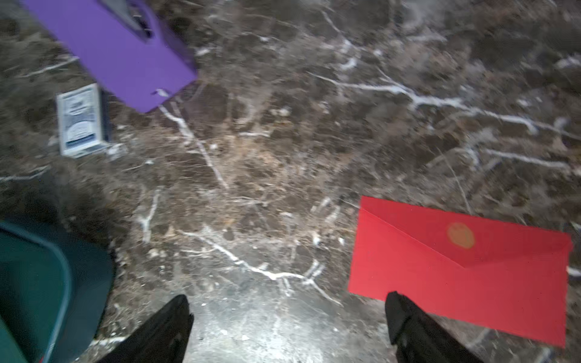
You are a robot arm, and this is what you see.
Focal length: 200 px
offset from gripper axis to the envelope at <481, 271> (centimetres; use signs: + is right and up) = 21.8, -9.5
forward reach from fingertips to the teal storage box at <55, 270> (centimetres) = 12.6
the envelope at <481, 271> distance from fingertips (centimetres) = 26.0
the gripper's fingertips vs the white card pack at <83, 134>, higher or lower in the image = lower
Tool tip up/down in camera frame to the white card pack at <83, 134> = up
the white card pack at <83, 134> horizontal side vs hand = left
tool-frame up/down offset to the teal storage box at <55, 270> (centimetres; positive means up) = -12.1
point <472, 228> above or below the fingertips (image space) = above
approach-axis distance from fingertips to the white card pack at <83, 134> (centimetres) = 23.4
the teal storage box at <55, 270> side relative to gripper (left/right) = left
